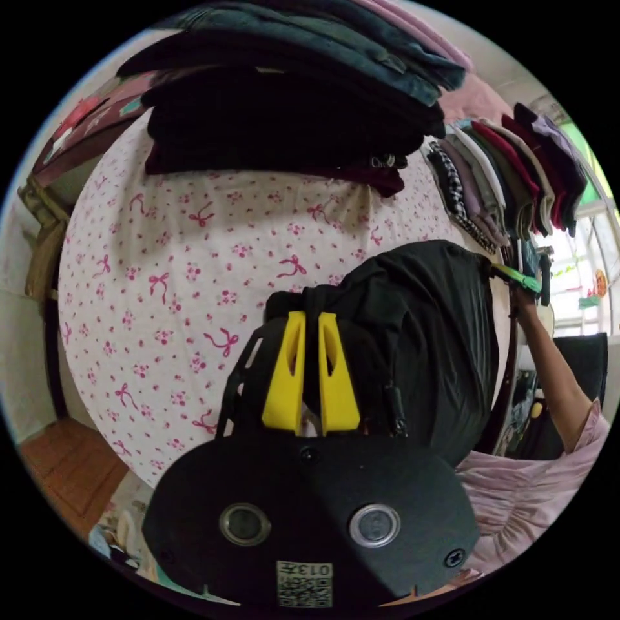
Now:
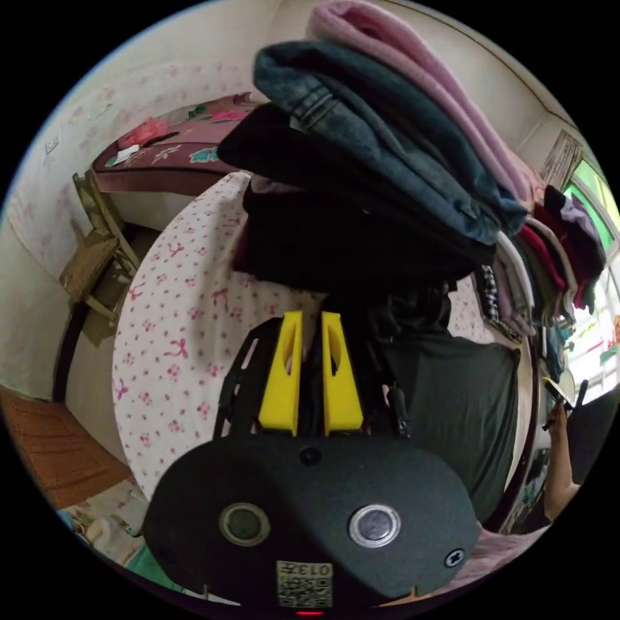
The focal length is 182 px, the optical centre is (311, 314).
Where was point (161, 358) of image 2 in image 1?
[89, 282]
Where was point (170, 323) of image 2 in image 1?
[95, 245]
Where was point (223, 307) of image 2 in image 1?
[139, 210]
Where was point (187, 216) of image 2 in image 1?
[111, 152]
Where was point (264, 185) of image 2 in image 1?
moved
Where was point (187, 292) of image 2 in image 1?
[109, 211]
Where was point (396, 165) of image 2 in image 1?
moved
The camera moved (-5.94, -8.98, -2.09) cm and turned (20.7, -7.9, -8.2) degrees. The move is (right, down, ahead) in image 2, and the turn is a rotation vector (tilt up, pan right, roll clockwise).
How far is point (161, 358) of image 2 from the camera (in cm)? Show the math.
Same point in image 1: (89, 282)
Lens distortion: too large to triangulate
Depth by eye ≈ 19.4 cm
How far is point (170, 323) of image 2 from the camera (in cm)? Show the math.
Same point in image 1: (95, 245)
Lens distortion: too large to triangulate
Depth by eye ≈ 21.4 cm
